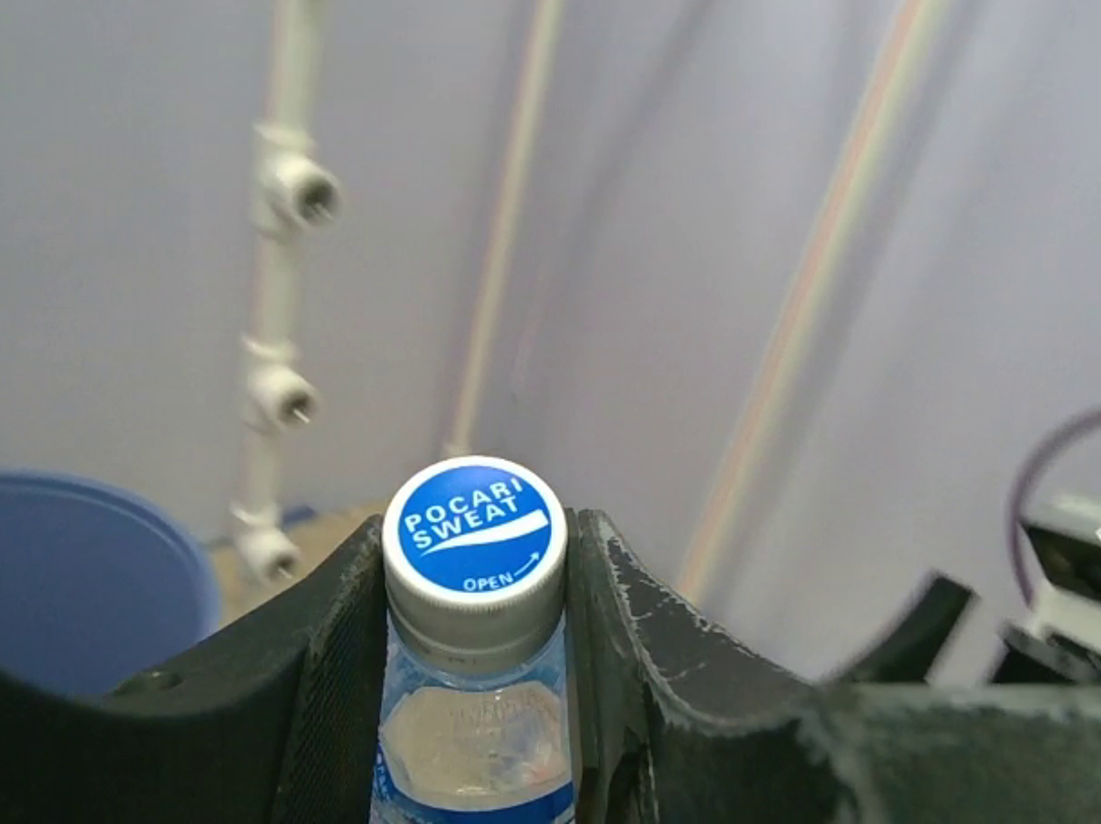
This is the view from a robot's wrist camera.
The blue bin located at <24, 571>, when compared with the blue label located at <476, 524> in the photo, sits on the left.
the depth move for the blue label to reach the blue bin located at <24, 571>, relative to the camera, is farther
